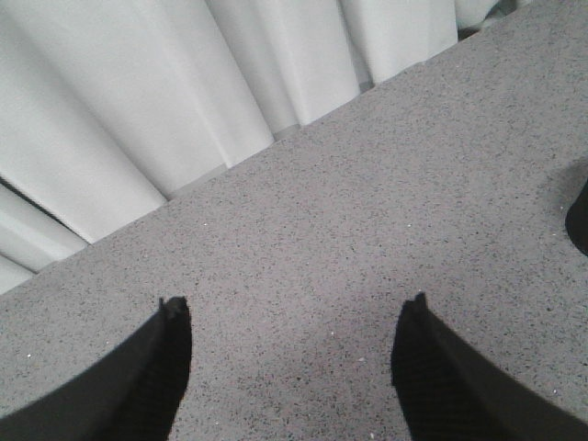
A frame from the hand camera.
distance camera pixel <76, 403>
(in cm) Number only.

6.8

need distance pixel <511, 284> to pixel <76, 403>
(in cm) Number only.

42.9

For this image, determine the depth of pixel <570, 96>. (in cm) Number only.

52.5

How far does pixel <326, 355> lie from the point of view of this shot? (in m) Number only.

0.427

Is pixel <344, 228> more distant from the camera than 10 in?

yes

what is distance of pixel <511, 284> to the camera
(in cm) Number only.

42.5

